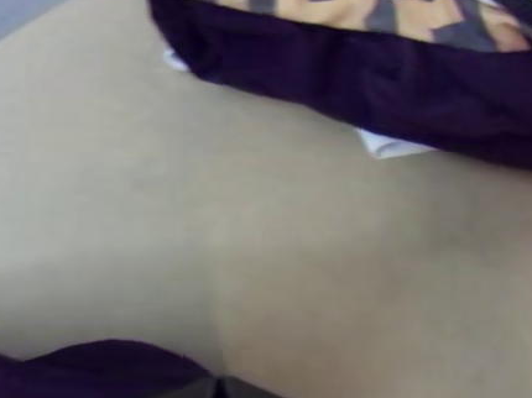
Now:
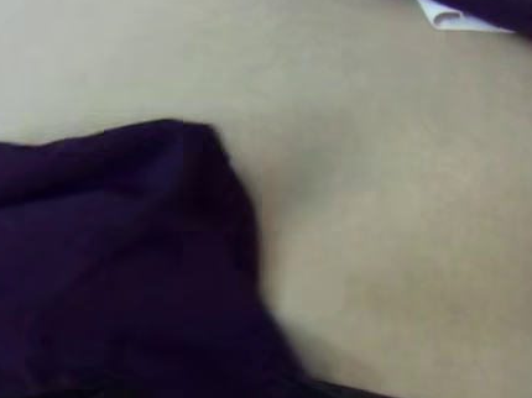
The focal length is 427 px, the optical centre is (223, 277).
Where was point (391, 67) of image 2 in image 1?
[331, 210]
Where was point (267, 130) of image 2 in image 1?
[218, 294]
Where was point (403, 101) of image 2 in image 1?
[344, 249]
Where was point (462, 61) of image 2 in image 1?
[400, 191]
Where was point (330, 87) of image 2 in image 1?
[273, 241]
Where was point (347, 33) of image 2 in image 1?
[285, 174]
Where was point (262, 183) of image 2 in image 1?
[220, 350]
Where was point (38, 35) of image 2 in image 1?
out of view
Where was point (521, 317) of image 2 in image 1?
out of view
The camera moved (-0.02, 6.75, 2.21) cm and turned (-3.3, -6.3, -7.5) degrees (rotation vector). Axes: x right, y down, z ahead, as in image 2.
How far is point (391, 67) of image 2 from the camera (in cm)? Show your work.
In image 1: (331, 210)
Lens distortion: too large to triangulate
Estimated depth ≈ 18.3 cm
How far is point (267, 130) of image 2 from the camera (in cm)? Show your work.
In image 1: (218, 294)
Lens distortion: too large to triangulate
Estimated depth ≈ 19.4 cm
